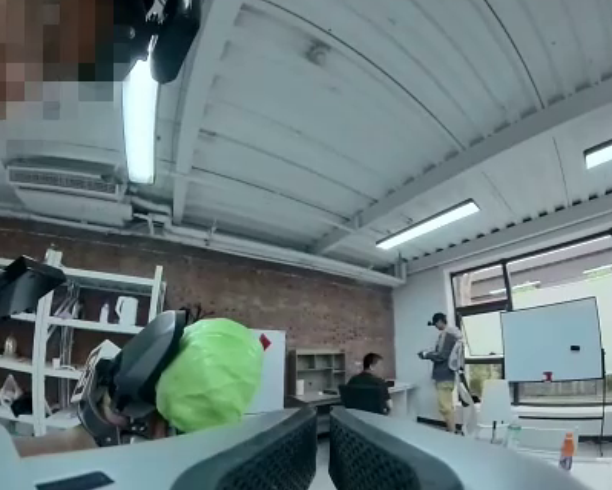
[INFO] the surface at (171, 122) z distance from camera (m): 1.7
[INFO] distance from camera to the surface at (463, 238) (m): 3.2
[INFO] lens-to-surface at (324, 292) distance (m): 3.6
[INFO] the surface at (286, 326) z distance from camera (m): 3.0
